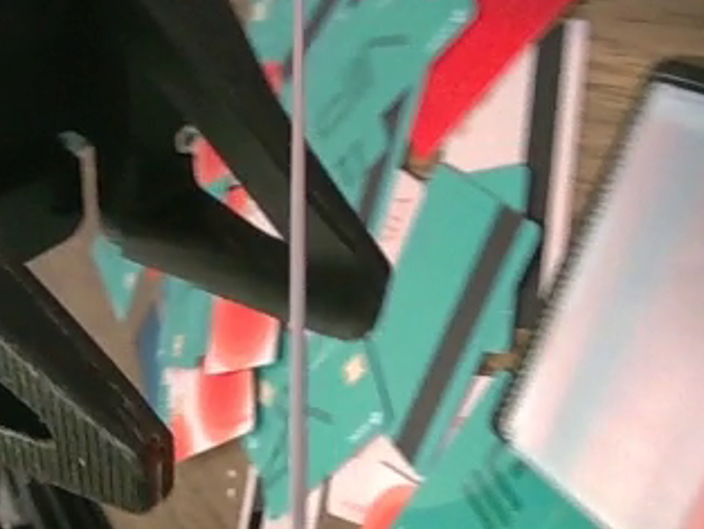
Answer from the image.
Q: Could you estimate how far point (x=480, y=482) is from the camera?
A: 250 millimetres
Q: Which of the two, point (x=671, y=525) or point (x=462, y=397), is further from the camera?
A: point (x=462, y=397)
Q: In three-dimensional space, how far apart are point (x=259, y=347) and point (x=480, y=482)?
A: 133 millimetres
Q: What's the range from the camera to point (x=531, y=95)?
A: 261 millimetres
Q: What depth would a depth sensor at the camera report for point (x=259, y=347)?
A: 357 millimetres
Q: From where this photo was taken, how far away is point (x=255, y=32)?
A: 419 millimetres
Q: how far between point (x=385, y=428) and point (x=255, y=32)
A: 215 millimetres
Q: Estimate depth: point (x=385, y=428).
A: 290 millimetres
